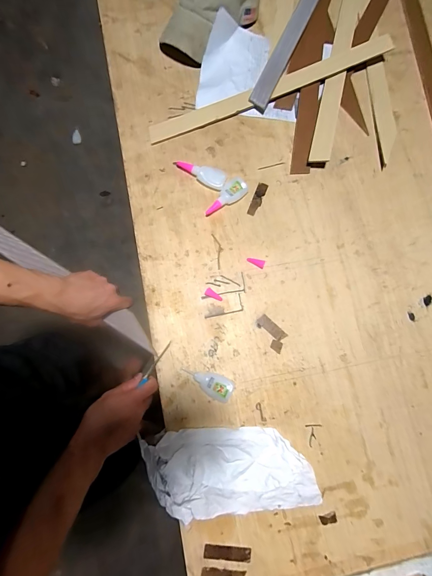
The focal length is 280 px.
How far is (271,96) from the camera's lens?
1.995 feet

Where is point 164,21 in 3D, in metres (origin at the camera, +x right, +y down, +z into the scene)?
(-0.118, -0.606, 0.642)

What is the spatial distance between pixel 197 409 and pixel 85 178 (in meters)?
1.409

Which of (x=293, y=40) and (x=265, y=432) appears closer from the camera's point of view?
(x=265, y=432)

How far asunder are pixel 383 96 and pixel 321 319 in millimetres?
519

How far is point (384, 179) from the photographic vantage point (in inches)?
23.22

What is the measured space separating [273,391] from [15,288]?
0.435 meters

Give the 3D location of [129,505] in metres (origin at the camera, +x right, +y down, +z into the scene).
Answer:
(-0.370, 0.932, 1.208)

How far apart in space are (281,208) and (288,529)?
572mm

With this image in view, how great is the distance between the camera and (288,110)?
61.6 cm

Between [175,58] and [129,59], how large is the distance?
0.335ft

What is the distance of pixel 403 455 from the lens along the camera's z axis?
19.59 inches

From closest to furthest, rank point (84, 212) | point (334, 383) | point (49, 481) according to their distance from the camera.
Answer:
point (49, 481) → point (334, 383) → point (84, 212)

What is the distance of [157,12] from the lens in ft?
2.136

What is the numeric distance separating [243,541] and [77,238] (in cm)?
136.8

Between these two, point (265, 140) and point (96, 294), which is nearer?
point (96, 294)

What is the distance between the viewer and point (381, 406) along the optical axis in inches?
20.09

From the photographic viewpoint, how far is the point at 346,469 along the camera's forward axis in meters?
0.486

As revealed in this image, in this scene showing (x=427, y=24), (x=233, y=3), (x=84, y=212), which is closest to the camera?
(x=233, y=3)

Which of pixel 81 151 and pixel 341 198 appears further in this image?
pixel 81 151

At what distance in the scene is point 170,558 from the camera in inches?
44.97

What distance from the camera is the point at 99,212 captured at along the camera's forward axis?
1.447 meters

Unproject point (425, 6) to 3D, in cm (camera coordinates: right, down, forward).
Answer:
(50.2, -67.4, 67.5)
